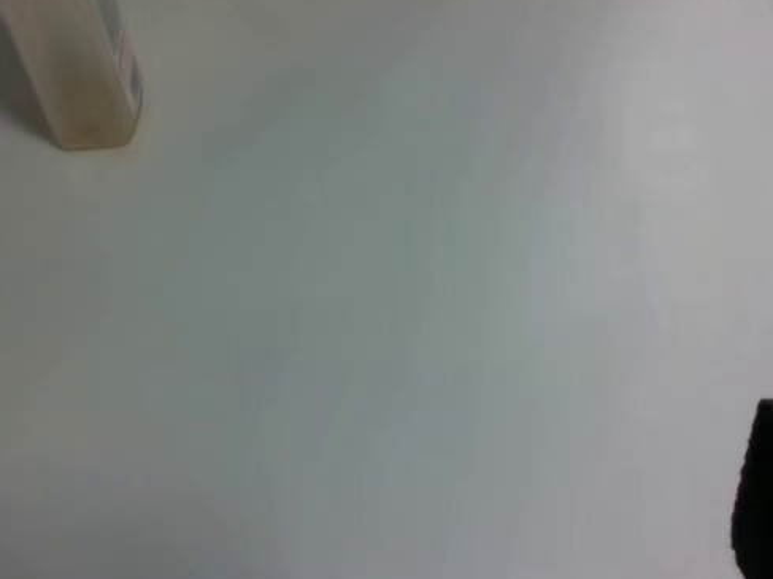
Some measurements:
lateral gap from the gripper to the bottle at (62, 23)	Left by 0.118 m
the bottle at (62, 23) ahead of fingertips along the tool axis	0.352 m
